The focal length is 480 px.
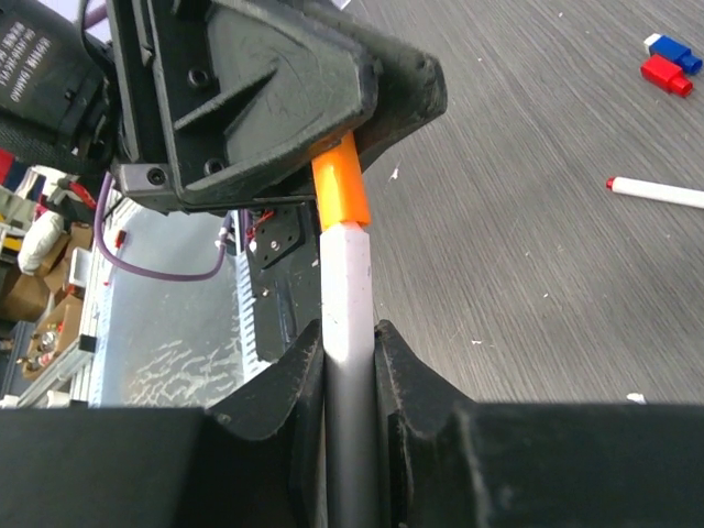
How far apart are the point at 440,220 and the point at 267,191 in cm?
25.2

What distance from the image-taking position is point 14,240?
3.89 m

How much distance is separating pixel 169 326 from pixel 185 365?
0.09 m

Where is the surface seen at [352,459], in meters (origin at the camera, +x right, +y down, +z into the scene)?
(0.000, 0.043, 0.104)

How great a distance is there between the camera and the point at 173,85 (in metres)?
0.15

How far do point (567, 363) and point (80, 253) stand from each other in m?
3.37

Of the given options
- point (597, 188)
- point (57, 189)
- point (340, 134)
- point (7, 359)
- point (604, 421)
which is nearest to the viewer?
point (604, 421)

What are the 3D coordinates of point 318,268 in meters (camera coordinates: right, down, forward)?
(-0.034, 0.005, 0.491)

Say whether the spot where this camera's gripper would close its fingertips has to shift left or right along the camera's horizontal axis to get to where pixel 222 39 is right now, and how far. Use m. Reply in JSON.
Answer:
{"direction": "left", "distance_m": 0.039}

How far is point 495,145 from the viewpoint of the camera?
386 mm

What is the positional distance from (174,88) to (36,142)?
0.344ft

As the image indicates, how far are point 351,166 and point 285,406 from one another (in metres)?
0.07

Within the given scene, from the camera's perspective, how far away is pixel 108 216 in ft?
3.34

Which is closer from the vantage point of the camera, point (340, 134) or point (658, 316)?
point (340, 134)

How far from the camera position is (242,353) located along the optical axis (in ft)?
1.67

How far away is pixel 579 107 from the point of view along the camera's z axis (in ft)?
1.13

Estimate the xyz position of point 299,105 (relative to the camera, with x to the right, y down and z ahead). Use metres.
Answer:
(-0.013, -0.039, 0.118)

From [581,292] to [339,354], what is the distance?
0.782 feet

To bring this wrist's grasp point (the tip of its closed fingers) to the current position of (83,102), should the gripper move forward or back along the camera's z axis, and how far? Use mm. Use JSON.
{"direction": "forward", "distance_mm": 57}

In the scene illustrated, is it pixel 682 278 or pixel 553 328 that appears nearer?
pixel 682 278

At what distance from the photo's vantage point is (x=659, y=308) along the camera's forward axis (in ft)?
0.87

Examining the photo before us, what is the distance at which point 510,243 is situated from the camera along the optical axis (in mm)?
345

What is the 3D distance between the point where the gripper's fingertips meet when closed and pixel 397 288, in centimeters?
25.6

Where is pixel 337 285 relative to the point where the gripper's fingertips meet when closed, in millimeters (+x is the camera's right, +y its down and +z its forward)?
(-3, -15, -33)

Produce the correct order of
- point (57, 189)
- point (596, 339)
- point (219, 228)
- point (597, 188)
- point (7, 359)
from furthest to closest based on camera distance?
point (7, 359) → point (57, 189) → point (219, 228) → point (597, 188) → point (596, 339)

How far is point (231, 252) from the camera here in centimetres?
60.3

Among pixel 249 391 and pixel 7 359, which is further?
pixel 7 359
